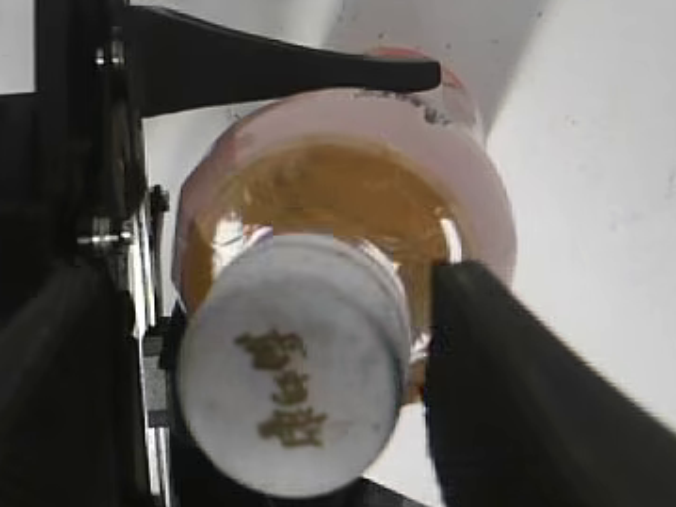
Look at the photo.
Query: What's the straight-line gap from fingertip to the white cap at 292,364?
Result: 1.8 cm
Query: How far are the gripper fingertips from the bottle at 321,212?
Result: 2.6 cm
